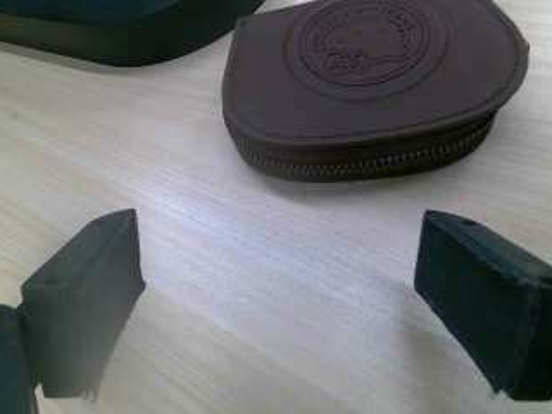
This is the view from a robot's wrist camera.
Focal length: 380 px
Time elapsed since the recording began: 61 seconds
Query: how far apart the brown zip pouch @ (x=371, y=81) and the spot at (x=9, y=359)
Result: About 5.2 inches.
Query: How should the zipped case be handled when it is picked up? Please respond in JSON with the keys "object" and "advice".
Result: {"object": "zipped case", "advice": "Grip it gently by its sides, keep it level, and avoid catching the zip."}
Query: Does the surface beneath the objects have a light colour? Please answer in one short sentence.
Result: Yes, the surface is light in colour.
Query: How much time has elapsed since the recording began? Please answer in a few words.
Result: 61 seconds
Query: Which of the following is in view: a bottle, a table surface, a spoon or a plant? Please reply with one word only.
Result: Table
